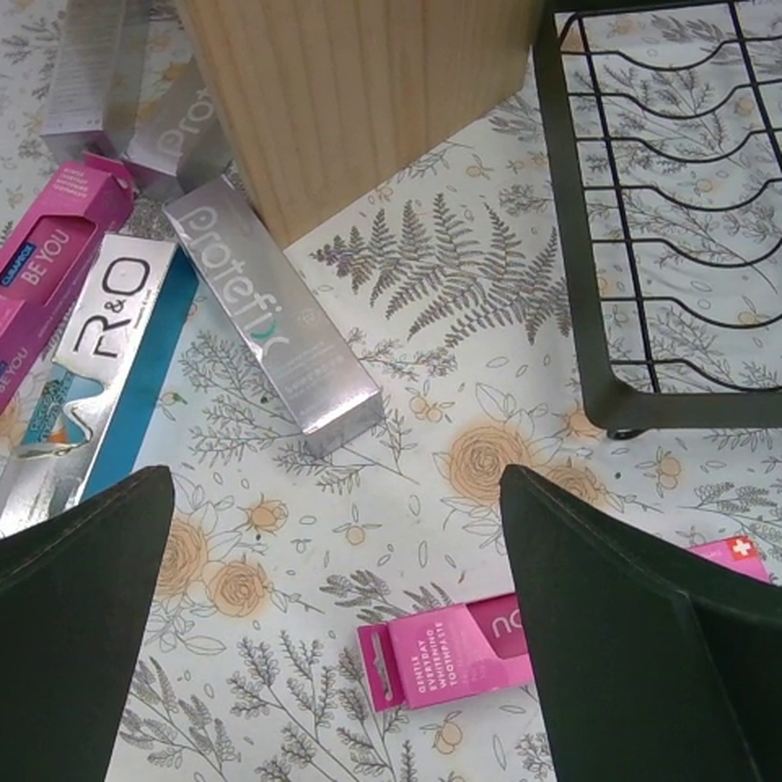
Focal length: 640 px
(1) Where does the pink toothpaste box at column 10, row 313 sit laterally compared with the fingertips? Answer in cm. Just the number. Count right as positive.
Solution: -18.6
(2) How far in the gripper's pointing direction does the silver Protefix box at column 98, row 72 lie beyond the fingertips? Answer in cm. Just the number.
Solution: 35.1
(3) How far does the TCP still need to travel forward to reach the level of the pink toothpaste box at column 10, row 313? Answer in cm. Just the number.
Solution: 18.6
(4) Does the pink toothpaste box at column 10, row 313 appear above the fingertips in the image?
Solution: yes
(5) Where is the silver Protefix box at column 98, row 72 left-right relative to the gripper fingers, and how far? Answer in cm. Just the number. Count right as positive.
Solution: -15.9
